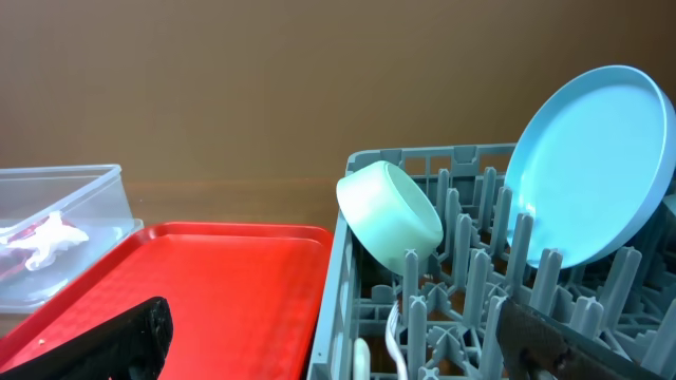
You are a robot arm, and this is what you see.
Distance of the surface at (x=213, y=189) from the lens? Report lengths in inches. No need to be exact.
Its depth is about 25 in.
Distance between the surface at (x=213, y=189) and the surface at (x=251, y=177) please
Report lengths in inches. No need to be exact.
3 in
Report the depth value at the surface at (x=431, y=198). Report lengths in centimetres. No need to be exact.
45 cm.
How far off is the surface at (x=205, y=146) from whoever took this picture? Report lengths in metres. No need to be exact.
About 0.64 m.
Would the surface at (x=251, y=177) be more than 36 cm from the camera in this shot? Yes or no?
Yes
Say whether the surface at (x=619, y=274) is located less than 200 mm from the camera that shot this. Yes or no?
No
